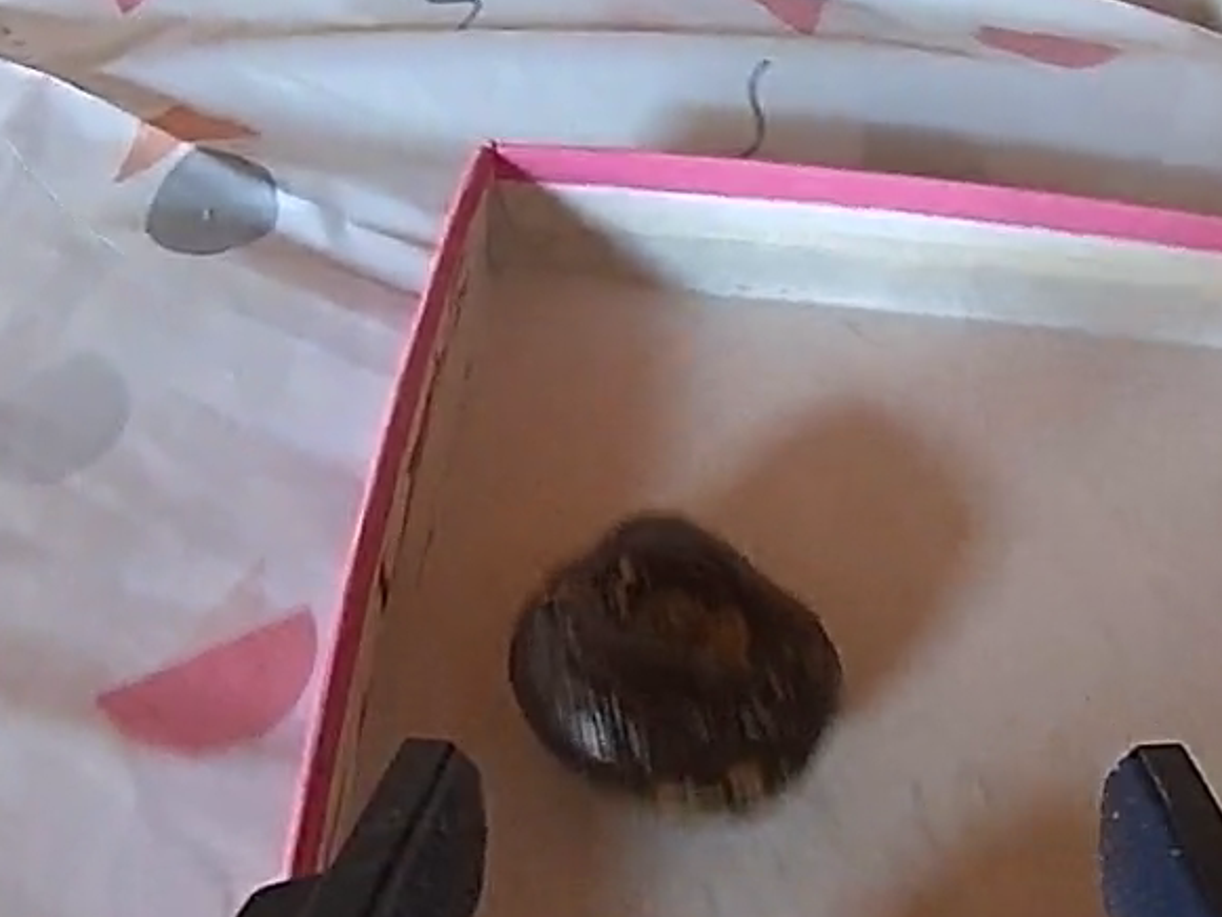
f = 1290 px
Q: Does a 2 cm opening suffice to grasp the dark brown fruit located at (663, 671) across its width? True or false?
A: False.
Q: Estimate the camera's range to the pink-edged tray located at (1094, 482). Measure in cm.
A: Roughly 23.7 cm.
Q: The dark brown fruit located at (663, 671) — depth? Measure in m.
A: The camera is 0.169 m from the dark brown fruit located at (663, 671).
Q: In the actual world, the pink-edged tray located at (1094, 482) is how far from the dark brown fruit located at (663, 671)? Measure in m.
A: I get 0.103 m.
